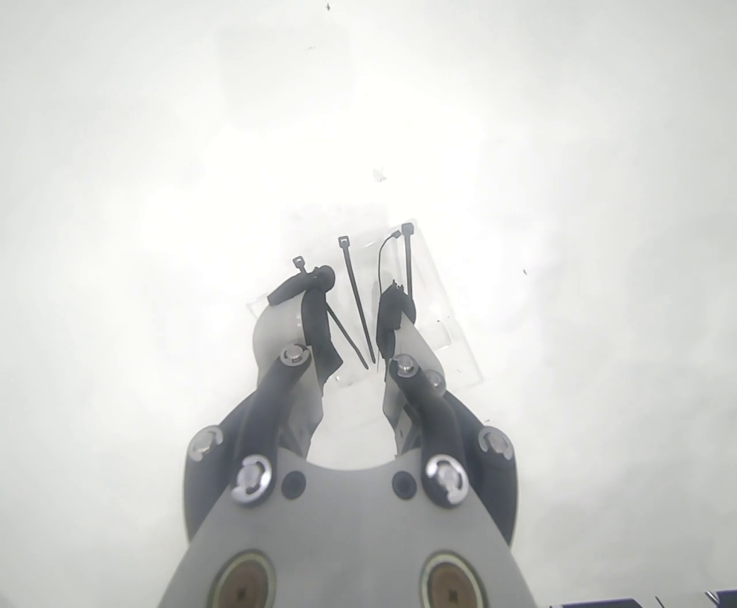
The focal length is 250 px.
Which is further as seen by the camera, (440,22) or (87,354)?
(87,354)

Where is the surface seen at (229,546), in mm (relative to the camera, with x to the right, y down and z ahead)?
(-25, 48, 51)

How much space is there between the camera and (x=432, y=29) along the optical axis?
0.128 m

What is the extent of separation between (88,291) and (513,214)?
282mm

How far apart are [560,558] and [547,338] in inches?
8.42

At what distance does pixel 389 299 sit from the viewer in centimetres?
12.7

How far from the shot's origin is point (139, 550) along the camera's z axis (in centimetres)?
24.5

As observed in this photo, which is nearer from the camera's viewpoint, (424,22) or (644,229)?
(424,22)

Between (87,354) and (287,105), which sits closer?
(287,105)

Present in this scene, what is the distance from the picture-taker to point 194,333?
0.182 metres

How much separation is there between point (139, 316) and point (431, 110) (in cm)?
22.7

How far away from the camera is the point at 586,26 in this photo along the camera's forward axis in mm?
124

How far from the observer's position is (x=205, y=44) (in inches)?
5.29

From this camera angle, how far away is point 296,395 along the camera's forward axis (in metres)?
0.086

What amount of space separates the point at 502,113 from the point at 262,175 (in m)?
0.136

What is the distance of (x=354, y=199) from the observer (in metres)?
0.152

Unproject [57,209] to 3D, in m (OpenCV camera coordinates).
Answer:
(-0.189, -0.059, 0.163)

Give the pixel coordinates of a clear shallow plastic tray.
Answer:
(443,300)
